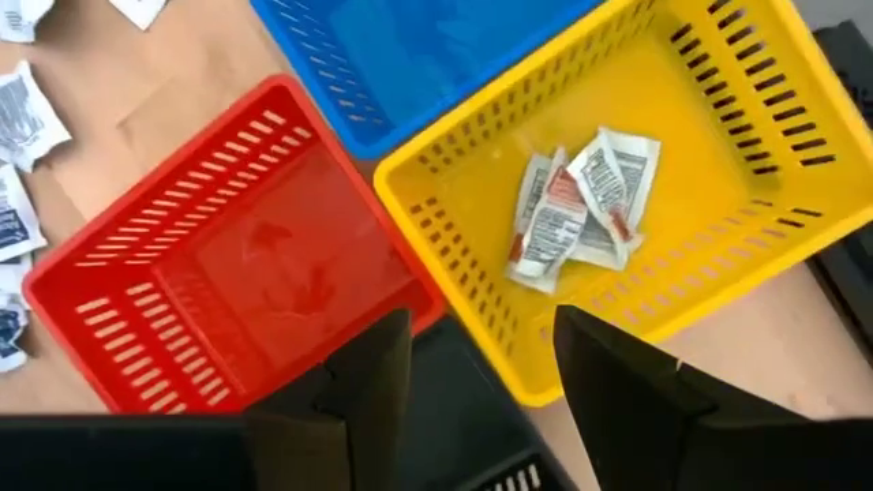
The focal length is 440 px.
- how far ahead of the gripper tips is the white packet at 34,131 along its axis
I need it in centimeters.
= 14.4
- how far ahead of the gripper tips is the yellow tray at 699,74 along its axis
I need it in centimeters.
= 11.0
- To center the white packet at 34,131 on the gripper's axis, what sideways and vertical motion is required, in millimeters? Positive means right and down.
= -226, -32
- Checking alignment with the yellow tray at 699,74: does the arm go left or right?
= right
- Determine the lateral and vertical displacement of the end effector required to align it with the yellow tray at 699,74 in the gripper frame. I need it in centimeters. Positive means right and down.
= 10.4, -5.9
